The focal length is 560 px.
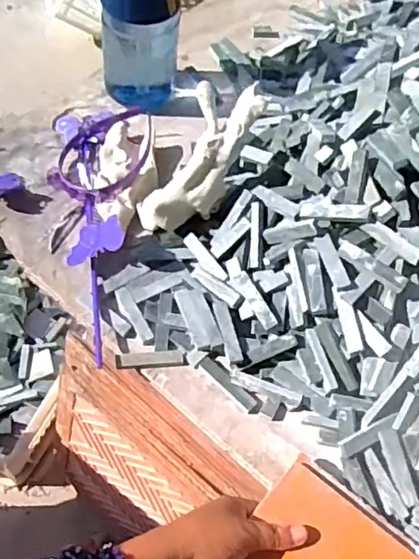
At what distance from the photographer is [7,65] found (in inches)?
51.42

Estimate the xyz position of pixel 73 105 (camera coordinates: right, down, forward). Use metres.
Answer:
(-0.158, -0.194, 0.669)

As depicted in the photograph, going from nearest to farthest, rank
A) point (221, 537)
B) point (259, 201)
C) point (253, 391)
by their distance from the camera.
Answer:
point (221, 537) → point (253, 391) → point (259, 201)

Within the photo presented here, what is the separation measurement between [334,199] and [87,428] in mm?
420

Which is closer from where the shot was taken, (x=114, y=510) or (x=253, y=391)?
(x=253, y=391)

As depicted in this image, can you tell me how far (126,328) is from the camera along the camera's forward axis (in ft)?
1.720

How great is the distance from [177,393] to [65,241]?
0.640ft

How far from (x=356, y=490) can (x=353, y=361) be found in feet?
0.361

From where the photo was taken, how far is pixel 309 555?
0.410 m

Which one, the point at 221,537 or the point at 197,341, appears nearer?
the point at 221,537

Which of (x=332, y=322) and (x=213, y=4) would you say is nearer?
(x=332, y=322)

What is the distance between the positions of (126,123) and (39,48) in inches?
32.25

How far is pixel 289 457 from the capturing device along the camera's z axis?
1.562ft

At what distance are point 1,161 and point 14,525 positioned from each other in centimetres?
55.6

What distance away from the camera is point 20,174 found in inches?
23.44

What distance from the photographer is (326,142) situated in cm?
54.2

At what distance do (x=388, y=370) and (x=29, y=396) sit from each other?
0.621 m

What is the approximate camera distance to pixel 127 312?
53.1cm

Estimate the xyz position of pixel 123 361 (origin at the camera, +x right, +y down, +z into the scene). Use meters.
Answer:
(-0.080, 0.076, 0.507)

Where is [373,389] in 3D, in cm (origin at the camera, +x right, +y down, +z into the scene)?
(13.8, 9.6, 48.4)

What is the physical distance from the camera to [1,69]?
129.5 cm

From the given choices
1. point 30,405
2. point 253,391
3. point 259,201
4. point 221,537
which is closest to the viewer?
point 221,537

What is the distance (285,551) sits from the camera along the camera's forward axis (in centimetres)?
41.0
